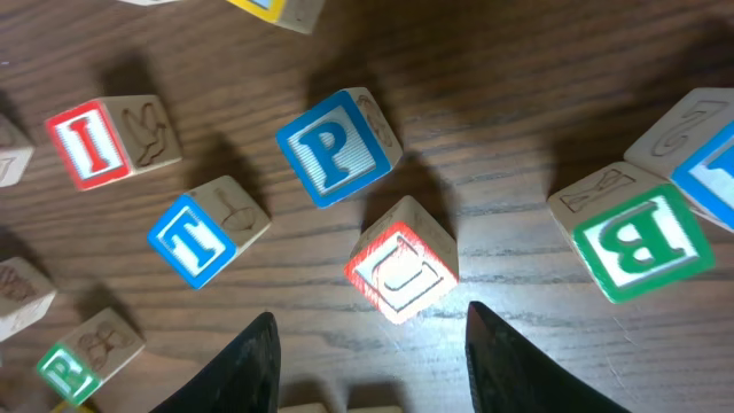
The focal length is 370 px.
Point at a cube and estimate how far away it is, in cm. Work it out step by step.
Location: (625, 218)
Endpoints: (599, 170), (660, 285)
Size in the image = sqrt((660 - 599)^2 + (285 - 170)^2) = 130 px
Actual size ≈ 4.1 cm
Distance = focal length * actual size / size in the image = 370 * 4.1 / 130 = 11.7 cm
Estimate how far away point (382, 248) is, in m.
0.13
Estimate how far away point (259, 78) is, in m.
0.15
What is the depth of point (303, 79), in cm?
14.5
